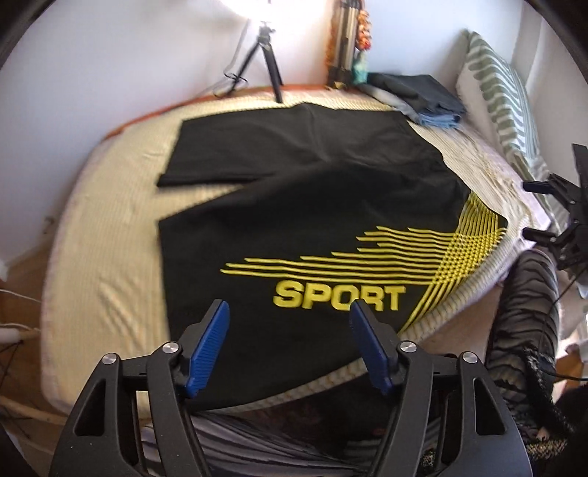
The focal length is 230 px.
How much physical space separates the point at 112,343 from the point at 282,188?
26.7 cm

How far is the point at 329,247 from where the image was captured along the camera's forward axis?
9.18 inches

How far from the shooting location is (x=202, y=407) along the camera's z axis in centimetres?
14.2

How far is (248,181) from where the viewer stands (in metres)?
0.287

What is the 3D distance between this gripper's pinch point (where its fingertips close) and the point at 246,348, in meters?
0.078

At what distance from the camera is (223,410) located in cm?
14.5

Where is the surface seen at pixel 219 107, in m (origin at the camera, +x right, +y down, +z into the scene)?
(-0.163, -0.317, 0.430)

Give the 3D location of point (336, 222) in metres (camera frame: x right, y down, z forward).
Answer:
(0.052, -0.025, 0.251)

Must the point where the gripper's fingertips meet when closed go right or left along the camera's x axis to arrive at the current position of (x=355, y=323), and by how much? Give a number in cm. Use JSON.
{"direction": "right", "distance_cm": 3.1}

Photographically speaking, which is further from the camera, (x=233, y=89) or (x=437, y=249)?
(x=233, y=89)

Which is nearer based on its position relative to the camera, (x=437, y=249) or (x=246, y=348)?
(x=246, y=348)

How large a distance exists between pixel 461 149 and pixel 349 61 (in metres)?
0.391

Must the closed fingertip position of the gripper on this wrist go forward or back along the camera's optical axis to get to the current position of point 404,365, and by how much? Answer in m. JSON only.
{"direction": "back", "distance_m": 0.067}

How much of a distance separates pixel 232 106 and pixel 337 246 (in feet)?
1.364

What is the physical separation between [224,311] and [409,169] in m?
0.358

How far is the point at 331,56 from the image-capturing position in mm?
468

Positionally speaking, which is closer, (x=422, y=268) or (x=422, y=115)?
(x=422, y=268)

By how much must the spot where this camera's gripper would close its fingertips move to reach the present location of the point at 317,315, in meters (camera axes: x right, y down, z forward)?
(0.024, 0.028, 0.064)

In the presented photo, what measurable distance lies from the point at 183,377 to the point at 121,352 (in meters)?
0.173

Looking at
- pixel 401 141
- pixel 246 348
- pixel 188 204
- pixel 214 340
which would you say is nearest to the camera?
pixel 214 340

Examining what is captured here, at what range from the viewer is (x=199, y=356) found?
71 millimetres

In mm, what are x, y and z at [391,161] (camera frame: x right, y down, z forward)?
(167, -139, 331)

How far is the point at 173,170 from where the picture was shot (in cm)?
29.5

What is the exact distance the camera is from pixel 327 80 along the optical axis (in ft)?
1.731

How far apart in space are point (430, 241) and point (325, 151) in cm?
20.5

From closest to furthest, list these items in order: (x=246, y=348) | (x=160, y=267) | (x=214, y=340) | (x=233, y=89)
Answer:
(x=214, y=340)
(x=246, y=348)
(x=160, y=267)
(x=233, y=89)

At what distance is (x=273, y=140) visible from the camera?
13.46 inches
